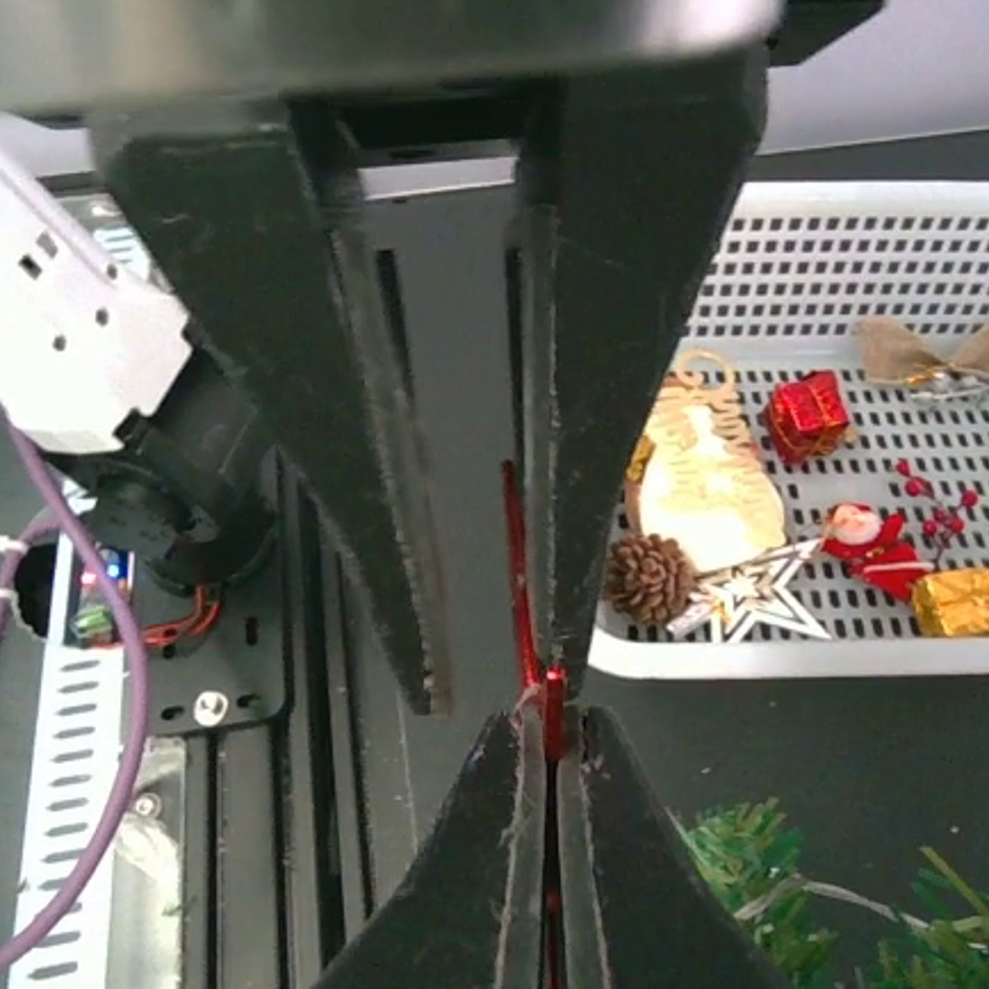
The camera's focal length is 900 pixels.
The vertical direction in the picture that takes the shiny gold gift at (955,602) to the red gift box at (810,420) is up.
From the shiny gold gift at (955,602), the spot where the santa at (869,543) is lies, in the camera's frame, 27 millimetres left, 24 millimetres up and 37 millimetres forward.
